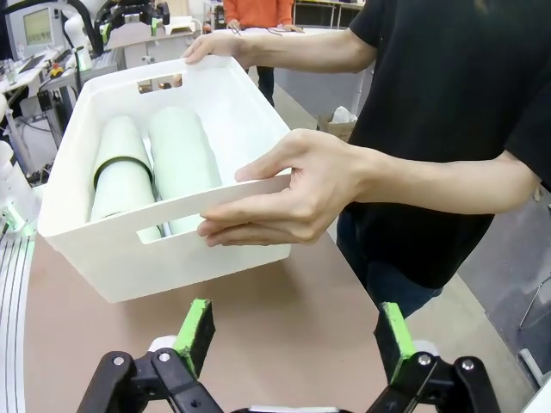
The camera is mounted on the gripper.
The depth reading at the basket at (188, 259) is 0.307 m.
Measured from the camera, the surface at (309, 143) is 0.250 m away.
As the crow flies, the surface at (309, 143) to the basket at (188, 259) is 0.167 m.
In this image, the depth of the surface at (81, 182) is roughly 0.334 m.
